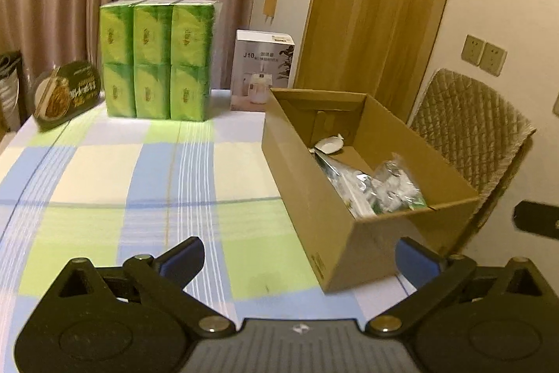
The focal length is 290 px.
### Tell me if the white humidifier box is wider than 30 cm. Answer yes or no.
no

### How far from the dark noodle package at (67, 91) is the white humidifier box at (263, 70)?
47.6 cm

